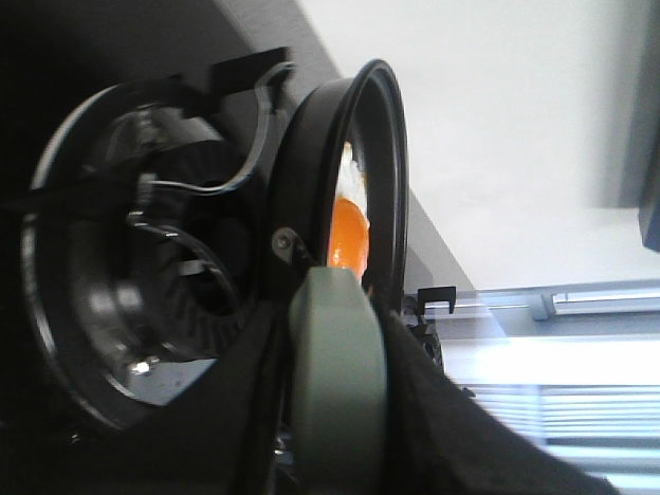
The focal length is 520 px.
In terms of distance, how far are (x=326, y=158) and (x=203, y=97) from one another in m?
0.111

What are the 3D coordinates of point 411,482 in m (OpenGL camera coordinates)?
(0.011, -0.032, -0.072)

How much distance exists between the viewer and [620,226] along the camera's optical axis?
0.869 meters

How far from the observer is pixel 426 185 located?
76.5 centimetres

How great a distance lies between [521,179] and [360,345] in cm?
70.0

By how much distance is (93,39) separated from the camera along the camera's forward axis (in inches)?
9.45

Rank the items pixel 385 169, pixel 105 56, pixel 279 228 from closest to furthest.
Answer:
pixel 279 228
pixel 105 56
pixel 385 169

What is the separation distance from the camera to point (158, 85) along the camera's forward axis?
0.835 feet

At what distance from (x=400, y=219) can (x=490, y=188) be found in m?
0.449

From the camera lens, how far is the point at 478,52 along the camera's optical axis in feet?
1.641

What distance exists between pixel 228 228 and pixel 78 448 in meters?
0.116

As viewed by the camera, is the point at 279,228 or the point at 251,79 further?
the point at 251,79

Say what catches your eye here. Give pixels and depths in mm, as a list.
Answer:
- pan [309,175]: 213 mm
- egg [347,233]: 294 mm

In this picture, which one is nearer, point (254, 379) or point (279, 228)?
point (254, 379)

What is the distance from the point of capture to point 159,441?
66mm

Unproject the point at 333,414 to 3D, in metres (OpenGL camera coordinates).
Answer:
(0.001, -0.028, -0.090)

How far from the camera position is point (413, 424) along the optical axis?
77mm

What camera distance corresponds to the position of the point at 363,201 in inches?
13.48
